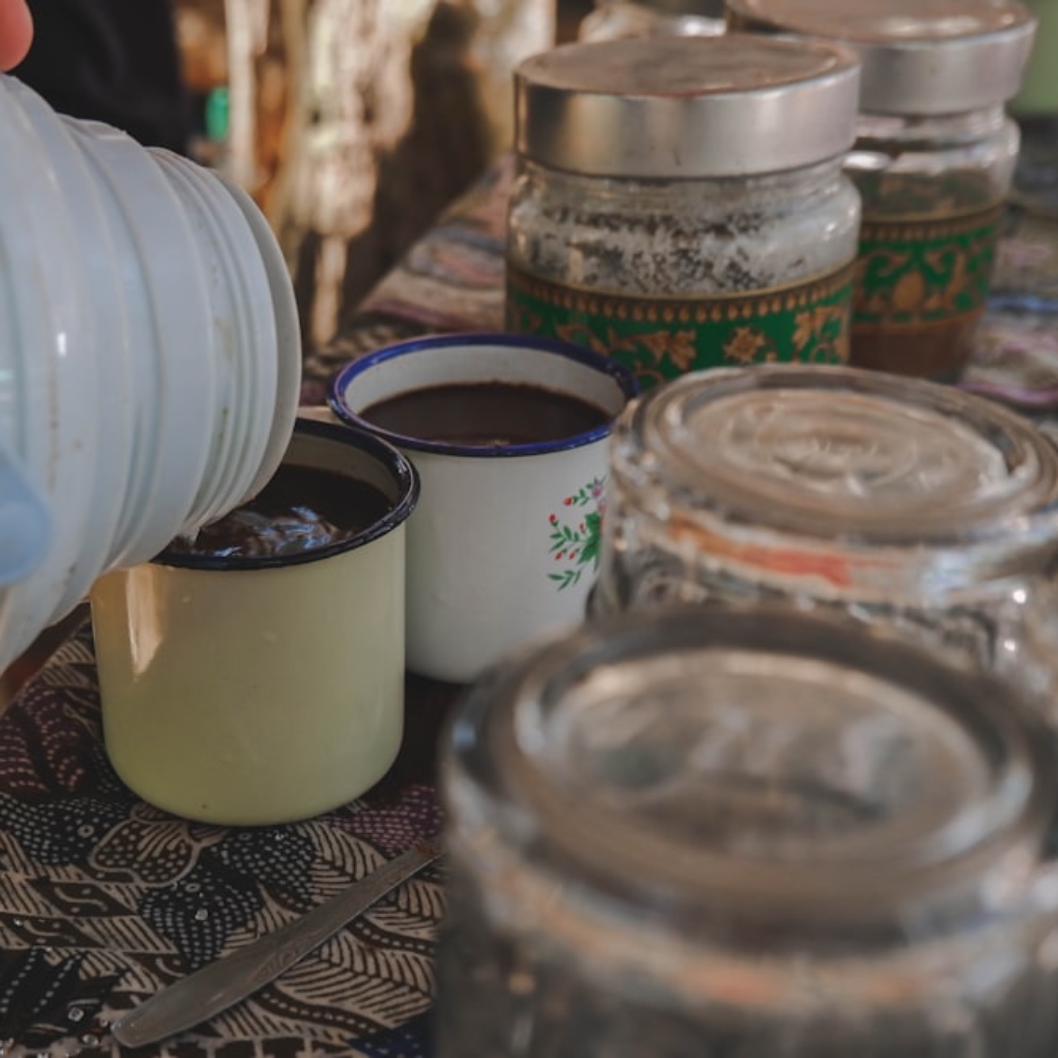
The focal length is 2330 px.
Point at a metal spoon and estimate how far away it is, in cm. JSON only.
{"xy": [262, 957], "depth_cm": 50.8}
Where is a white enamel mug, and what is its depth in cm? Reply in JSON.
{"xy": [495, 498], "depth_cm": 57.9}
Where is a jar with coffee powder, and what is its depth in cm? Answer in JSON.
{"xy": [687, 200], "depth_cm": 63.5}
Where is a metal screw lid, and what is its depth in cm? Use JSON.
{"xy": [686, 105], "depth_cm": 61.6}
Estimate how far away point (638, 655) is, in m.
0.384
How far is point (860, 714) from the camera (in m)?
0.375
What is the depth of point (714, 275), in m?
0.640
